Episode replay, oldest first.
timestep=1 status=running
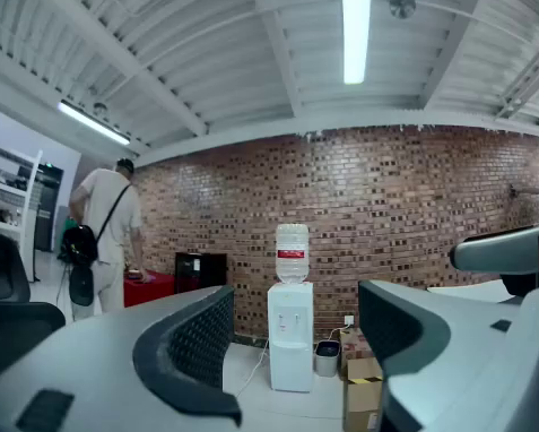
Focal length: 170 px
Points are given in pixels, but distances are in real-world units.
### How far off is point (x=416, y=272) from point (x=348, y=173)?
about 1.26 meters

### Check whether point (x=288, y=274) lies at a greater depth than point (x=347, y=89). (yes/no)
no

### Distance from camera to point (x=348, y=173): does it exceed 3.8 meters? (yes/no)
no

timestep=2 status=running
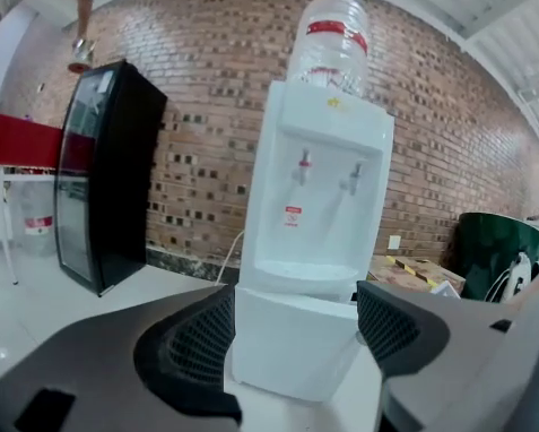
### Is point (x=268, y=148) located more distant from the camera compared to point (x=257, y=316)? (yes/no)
no

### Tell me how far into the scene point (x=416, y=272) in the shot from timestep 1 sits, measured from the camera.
about 1.28 meters

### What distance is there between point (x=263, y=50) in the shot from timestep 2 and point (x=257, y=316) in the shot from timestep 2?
about 1.30 meters

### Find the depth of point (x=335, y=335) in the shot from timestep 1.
about 1.46 meters

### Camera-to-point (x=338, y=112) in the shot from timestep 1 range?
about 1.79 meters

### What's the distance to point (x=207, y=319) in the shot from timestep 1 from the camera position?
about 0.07 meters

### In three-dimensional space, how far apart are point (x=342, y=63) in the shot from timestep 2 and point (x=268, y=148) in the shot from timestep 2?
about 0.33 meters

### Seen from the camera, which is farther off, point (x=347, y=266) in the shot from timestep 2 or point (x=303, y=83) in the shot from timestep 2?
point (x=347, y=266) in the shot from timestep 2

